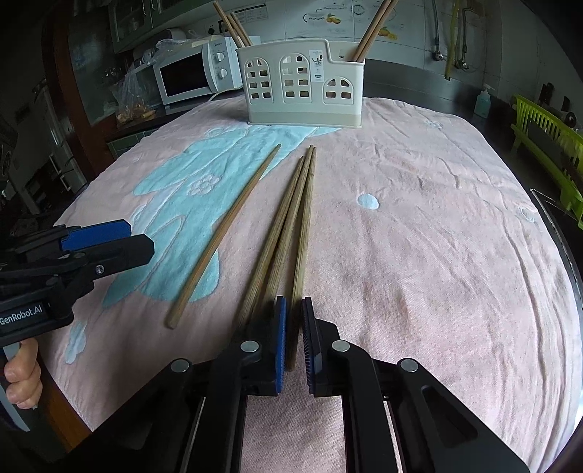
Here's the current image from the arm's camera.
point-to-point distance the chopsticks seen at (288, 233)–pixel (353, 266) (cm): 5.4
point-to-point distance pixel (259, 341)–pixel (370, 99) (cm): 56.8
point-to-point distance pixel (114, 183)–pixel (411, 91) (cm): 112.7
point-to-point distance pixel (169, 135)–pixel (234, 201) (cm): 33.1
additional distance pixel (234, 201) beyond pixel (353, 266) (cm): 5.8
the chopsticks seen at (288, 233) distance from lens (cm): 16.7
